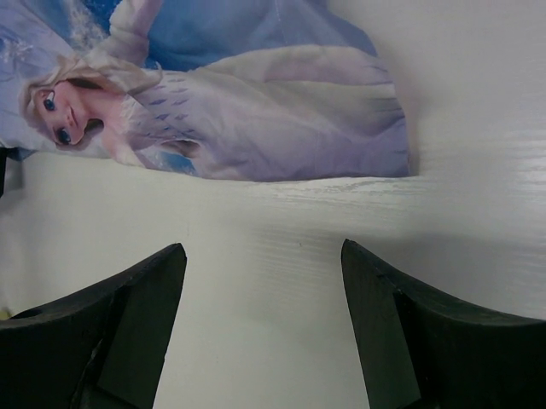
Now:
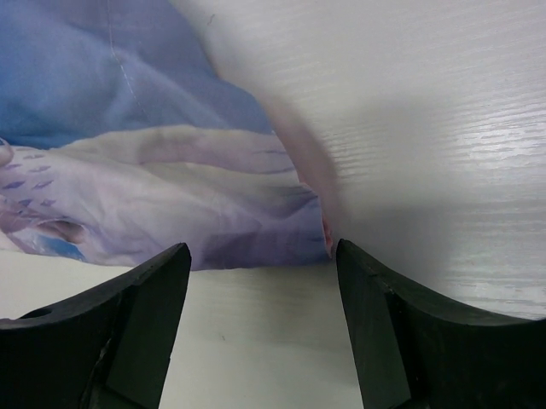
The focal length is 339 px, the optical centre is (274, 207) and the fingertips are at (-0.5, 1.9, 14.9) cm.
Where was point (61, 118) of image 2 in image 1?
[219, 37]
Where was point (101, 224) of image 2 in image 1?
[219, 135]
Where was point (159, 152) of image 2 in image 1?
[284, 69]
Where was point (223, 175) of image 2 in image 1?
[331, 90]
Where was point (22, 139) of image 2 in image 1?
[181, 58]
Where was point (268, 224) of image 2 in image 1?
[358, 142]
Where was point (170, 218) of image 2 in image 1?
[277, 133]
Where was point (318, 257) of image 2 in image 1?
[398, 170]
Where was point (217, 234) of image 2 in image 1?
[314, 148]
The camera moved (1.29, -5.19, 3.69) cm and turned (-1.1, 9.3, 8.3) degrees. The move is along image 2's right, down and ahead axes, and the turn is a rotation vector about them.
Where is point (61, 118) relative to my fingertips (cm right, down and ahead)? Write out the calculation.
Same point in image 1: (219, 37)
Lens distortion: small
Corrected for the turn = (219, 37) rotated by (1.1, -9.3, -8.3) degrees = (133, 35)
Shift in y = 35 - 118 = -83 px
Pixels from centre = 35 - 207 = -172 px
Depth = (focal length · move down - pixels from centre · move ahead) / shift = (339 · (-5.19) - (-172) · 3.69) / (-83) = (-1759.41 - (-634.68)) / (-83) = -1124.73 / (-83) = 13.6 cm
Right of the camera = (x - centre x) · depth / focal length = (61 - 274) · 13.6 / 339 = -8.5 cm
Down from the camera = (y - centre y) · depth / focal length = (118 - 207) · 13.6 / 339 = -3.6 cm
Offset = (right, down, depth) - fingertips = (-8.5, -3.6, 13.6) - (-0.5, 1.9, 14.9) = (-8.0, -5.5, -1.3) cm
Between the fingers? no
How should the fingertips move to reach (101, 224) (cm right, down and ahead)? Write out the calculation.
Same point in image 1: (219, 135)
Lens distortion: small
Corrected for the turn = (219, 135) rotated by (1.1, -9.3, -8.3) degrees = (149, 138)
Shift in y = 138 - 224 = -86 px
Pixels from centre = 138 - 207 = -69 px
Depth = (focal length · move down - pixels from centre · move ahead) / shift = (339 · (-5.19) - (-69) · 3.69) / (-86) = (-1759.41 - (-254.61)) / (-86) = -1504.8 / (-86) = 17.5 cm
Right of the camera = (x - centre x) · depth / focal length = (101 - 274) · 17.5 / 339 = -8.9 cm
Down from the camera = (y - centre y) · depth / focal length = (224 - 207) · 17.5 / 339 = 0.9 cm
Offset = (right, down, depth) - fingertips = (-8.9, 0.9, 17.5) - (-0.5, 1.9, 14.9) = (-8.4, -1.0, 2.6) cm
Between the fingers? no
